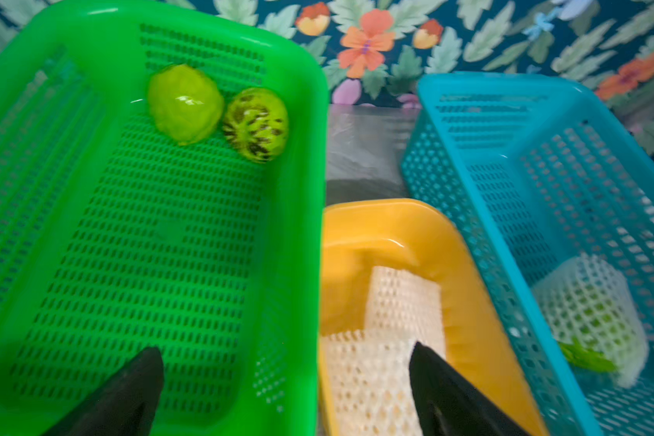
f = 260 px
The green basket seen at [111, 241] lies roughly 23.2 centimetres from the fingertips.
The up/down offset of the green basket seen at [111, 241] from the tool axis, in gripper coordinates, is 4.7 centimetres down.
